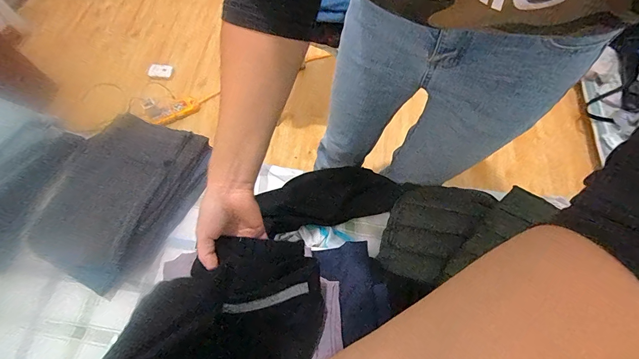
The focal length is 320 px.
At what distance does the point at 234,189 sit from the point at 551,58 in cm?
38.9

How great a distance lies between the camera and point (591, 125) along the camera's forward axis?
1.118m

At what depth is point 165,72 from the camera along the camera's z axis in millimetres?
1324

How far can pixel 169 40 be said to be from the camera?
4.817ft

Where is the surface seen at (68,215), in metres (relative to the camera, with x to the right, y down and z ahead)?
(-0.414, 0.059, 0.531)

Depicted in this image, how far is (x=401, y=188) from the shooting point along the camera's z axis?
629 millimetres

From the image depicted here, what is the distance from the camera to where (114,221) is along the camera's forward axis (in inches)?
21.33

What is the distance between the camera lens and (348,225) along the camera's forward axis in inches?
23.83

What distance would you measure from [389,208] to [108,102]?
52.81 inches

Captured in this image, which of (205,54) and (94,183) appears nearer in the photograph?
(94,183)

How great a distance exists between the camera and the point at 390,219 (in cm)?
58.7

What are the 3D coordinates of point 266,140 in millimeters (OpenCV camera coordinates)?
(-57, -42, 347)

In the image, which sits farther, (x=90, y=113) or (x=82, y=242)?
(x=90, y=113)

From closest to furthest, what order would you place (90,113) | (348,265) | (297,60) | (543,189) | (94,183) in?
(297,60)
(348,265)
(94,183)
(543,189)
(90,113)

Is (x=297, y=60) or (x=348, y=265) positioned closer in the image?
(x=297, y=60)

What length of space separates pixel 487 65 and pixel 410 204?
26.6 cm

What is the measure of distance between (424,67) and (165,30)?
4.580 ft

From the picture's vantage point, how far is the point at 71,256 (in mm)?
511

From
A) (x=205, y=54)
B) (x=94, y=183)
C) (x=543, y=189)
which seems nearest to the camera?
(x=94, y=183)

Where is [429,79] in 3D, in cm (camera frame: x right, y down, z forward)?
(16.1, -14.5, 46.9)

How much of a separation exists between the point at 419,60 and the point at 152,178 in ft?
1.639

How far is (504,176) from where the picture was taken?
1.125 m

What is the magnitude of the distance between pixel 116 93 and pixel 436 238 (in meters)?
1.452
